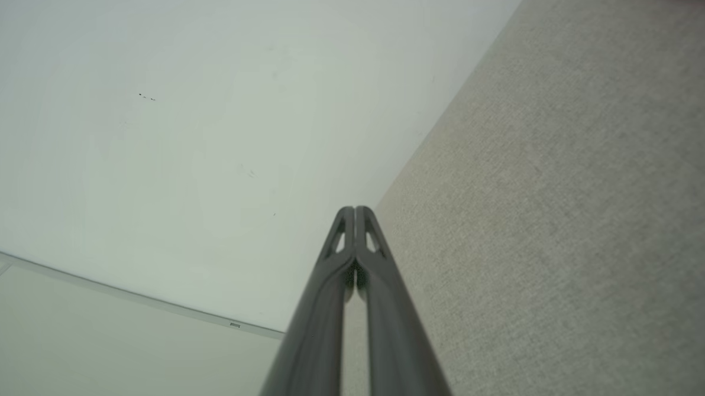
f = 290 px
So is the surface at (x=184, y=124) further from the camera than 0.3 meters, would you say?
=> yes
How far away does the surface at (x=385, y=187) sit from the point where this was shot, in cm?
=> around 71.5 centimeters
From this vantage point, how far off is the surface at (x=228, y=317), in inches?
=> around 43.0 inches
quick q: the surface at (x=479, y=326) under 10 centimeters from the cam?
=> no
